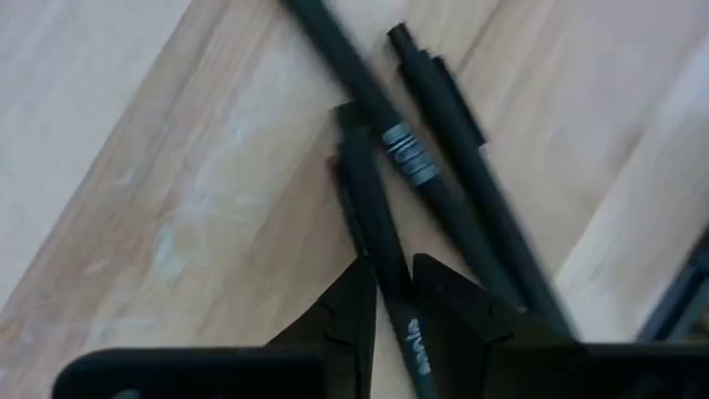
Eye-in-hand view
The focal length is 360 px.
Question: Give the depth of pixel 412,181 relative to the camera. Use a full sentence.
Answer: In camera coordinates, pixel 412,181 has a depth of 9.9 centimeters.

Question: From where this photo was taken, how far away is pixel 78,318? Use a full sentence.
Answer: Pixel 78,318 appears at a camera distance of 9.8 centimeters.

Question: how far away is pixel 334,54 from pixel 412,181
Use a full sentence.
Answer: Between pixel 412,181 and pixel 334,54, the distance is 3.9 centimeters.

